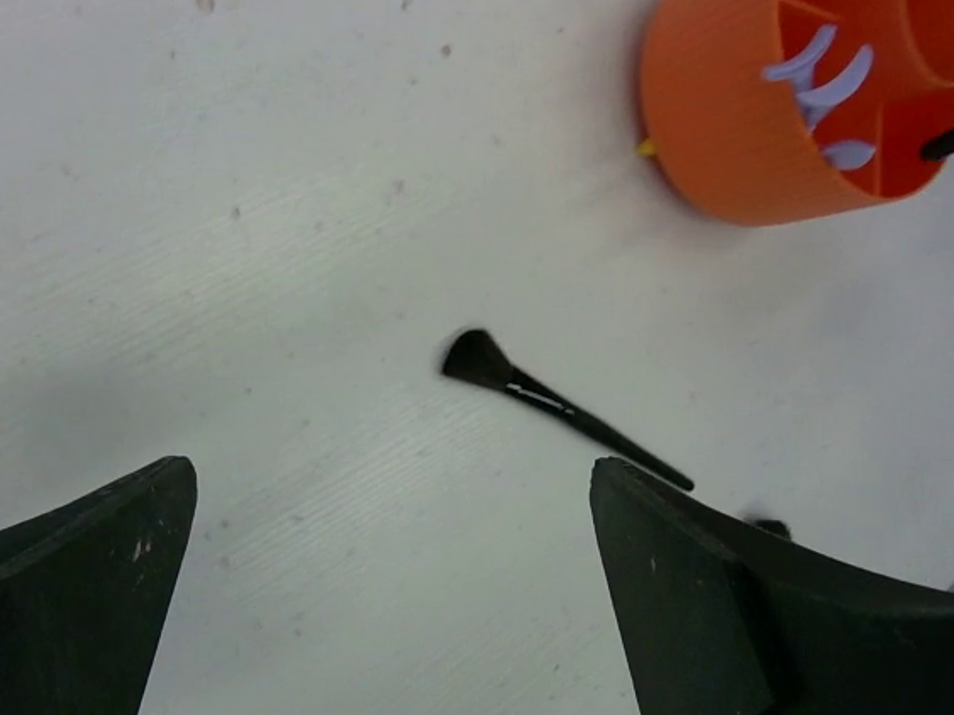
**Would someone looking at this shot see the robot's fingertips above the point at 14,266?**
No.

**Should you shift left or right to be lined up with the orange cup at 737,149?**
Right, as far as I can tell.

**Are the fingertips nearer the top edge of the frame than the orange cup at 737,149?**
No.

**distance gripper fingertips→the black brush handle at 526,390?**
18.2 cm from the fingertips.

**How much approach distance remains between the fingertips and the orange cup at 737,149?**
The orange cup at 737,149: 19.6 cm.

